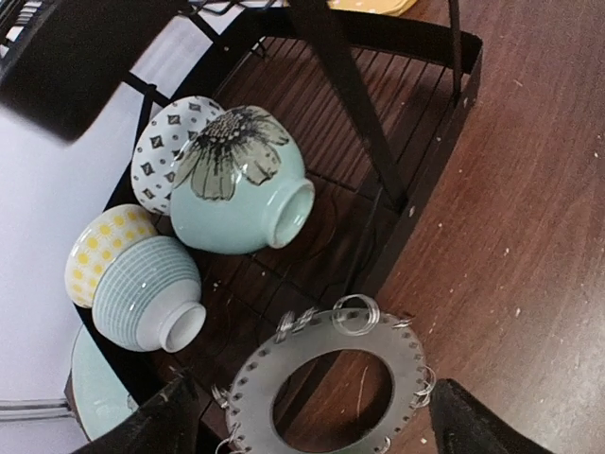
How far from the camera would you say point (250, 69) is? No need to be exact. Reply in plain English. The camera is separated from point (250, 69) by 35 centimetres.
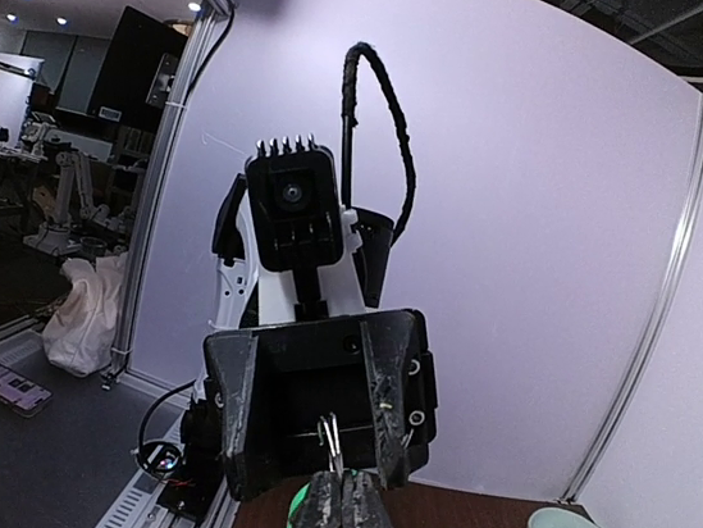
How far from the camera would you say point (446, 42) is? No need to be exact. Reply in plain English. The camera is separated from point (446, 42) by 67 centimetres.
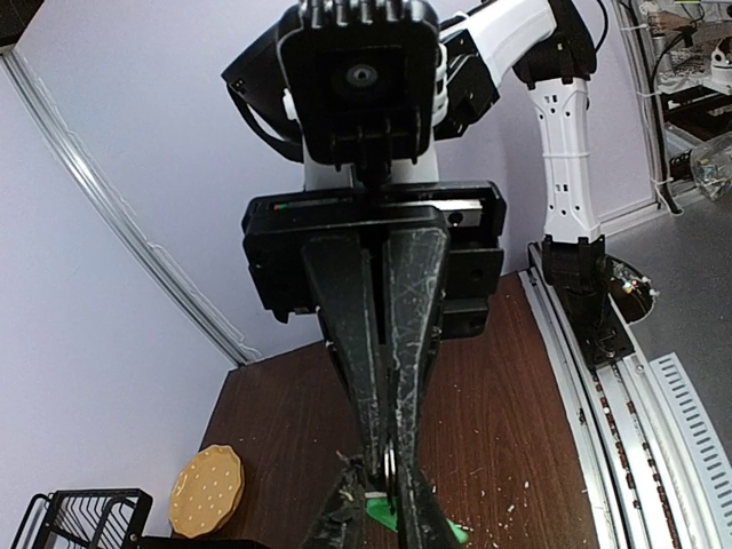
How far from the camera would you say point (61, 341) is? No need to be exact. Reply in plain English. The camera is separated from point (61, 341) by 51 centimetres.
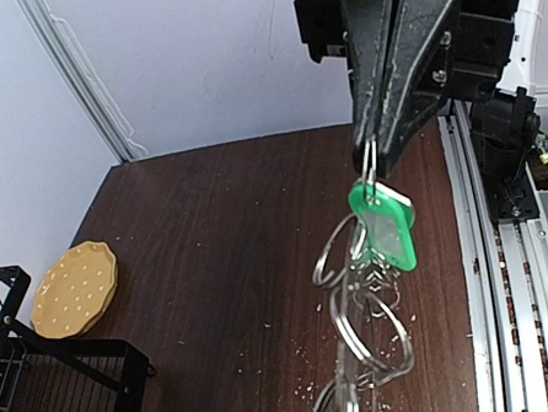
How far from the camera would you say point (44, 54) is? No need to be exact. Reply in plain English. The camera is separated from point (44, 54) by 73 centimetres.
